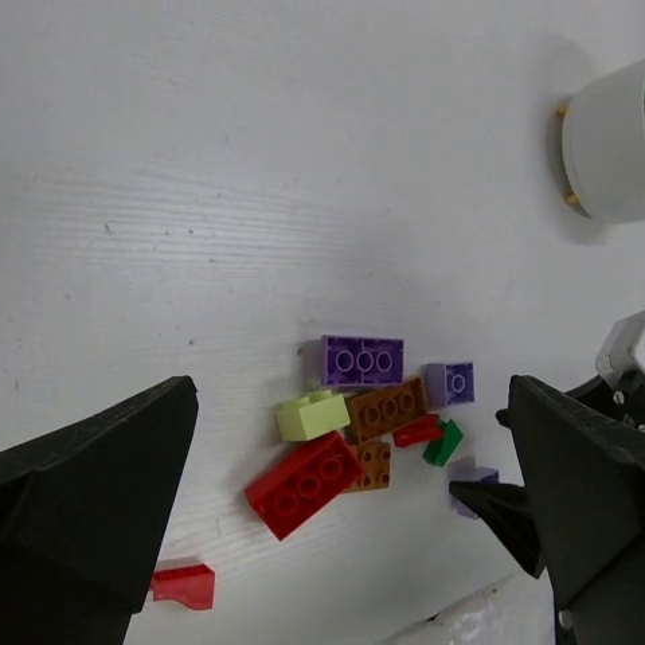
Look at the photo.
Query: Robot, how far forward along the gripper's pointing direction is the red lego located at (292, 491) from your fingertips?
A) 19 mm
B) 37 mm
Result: B
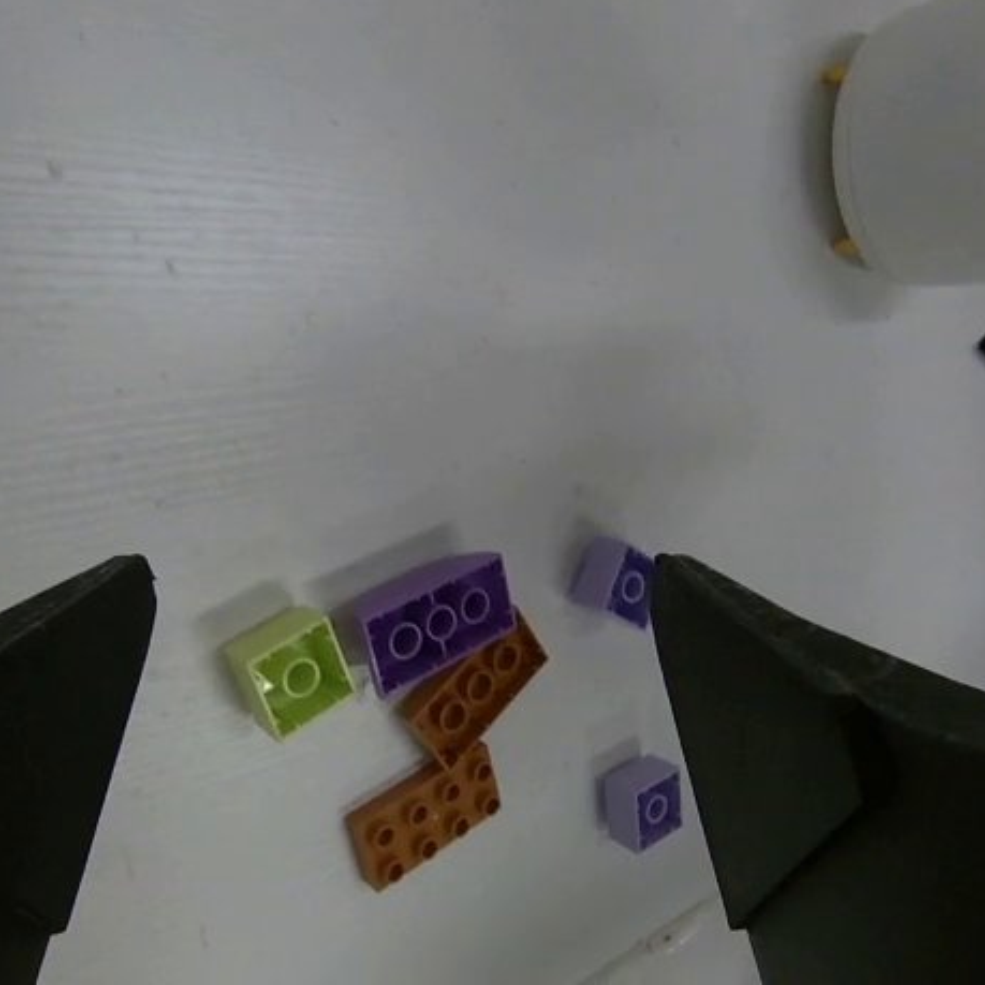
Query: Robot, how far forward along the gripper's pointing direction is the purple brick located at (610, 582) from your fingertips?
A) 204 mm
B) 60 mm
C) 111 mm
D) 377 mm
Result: C
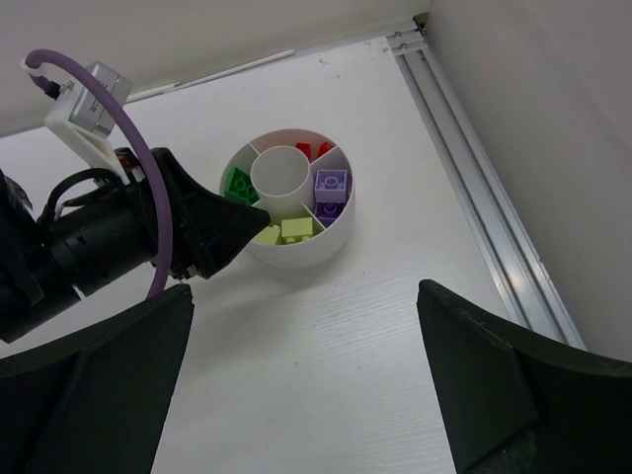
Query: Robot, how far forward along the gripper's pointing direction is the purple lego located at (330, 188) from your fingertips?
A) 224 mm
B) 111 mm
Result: A
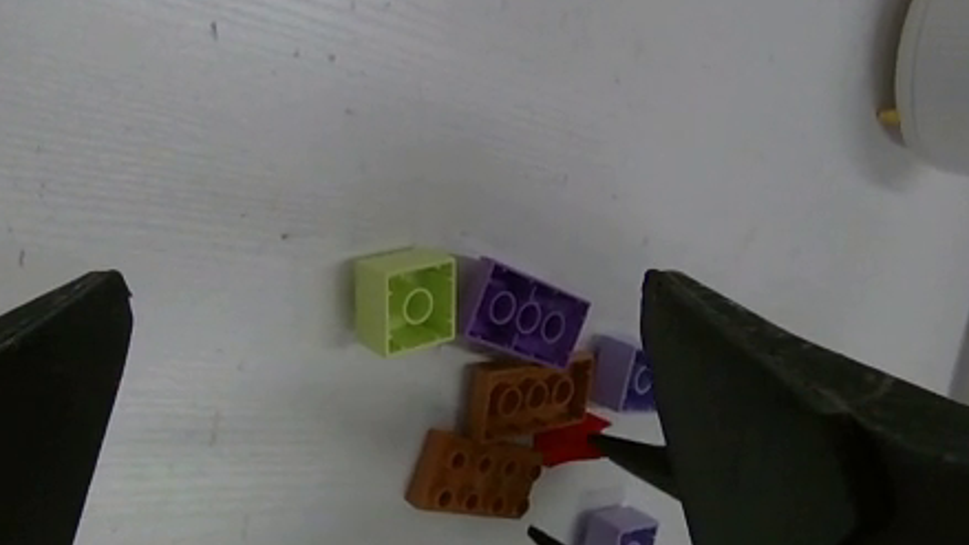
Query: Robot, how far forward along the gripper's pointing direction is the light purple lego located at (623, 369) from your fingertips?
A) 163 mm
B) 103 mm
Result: B
